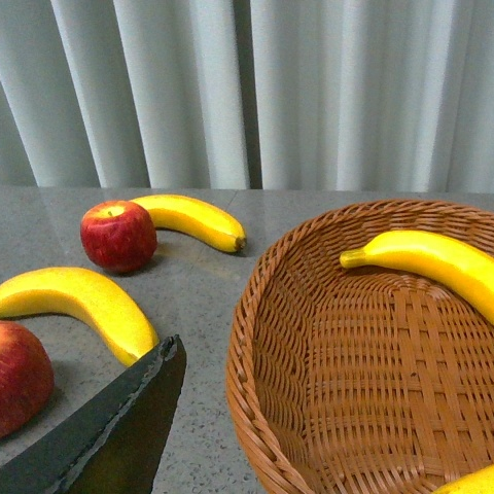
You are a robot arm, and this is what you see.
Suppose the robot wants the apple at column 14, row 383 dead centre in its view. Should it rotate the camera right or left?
left
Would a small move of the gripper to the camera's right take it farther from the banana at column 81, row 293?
yes
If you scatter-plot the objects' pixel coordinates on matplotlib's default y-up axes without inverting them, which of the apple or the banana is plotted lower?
the banana
